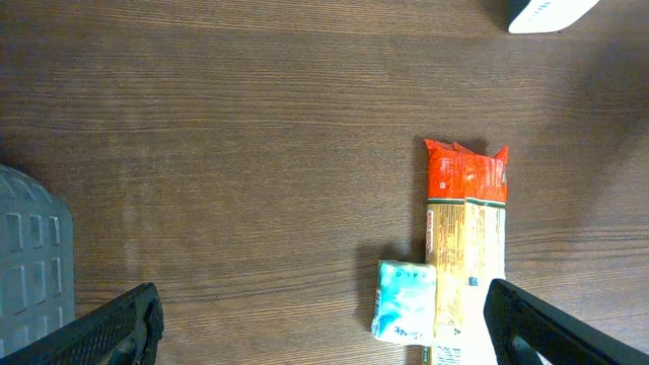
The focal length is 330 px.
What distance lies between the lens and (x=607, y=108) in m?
0.419

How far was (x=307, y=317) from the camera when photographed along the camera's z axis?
32.3cm

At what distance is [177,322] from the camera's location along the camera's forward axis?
302mm

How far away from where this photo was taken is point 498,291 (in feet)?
0.281

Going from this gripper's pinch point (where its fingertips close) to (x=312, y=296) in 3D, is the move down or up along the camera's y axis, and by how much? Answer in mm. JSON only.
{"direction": "down", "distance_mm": 78}

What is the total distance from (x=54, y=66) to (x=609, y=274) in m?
0.643

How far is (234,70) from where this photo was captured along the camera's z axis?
1.109 feet

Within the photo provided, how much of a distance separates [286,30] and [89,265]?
29.8 cm

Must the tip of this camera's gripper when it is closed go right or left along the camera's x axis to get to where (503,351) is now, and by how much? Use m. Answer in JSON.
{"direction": "right", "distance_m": 0.046}

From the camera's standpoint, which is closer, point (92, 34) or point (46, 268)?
point (46, 268)

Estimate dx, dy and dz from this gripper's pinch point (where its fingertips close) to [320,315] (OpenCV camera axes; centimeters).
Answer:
(-0.4, 9.7, 23.0)

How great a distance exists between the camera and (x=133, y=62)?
0.321m

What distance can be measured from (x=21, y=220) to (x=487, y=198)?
1.249ft

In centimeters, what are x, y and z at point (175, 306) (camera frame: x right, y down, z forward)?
(-13.9, 11.4, 30.3)

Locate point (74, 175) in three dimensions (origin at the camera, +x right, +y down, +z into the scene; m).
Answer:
(-0.232, -0.007, 0.300)

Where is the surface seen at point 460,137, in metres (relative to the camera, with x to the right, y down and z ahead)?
(0.154, -0.053, 0.376)

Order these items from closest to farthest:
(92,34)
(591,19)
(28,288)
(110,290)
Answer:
(28,288) → (110,290) → (92,34) → (591,19)

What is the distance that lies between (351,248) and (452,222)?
105 mm

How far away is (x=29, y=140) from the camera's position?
0.973ft

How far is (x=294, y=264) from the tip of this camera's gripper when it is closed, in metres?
0.238

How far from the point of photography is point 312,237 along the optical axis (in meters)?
0.333

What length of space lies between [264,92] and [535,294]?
37.6 cm

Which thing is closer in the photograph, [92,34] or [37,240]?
[37,240]

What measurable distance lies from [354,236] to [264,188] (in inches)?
4.12

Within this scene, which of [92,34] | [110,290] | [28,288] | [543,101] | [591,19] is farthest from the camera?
[591,19]

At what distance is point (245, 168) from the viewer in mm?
329

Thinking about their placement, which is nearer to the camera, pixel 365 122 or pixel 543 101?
pixel 365 122
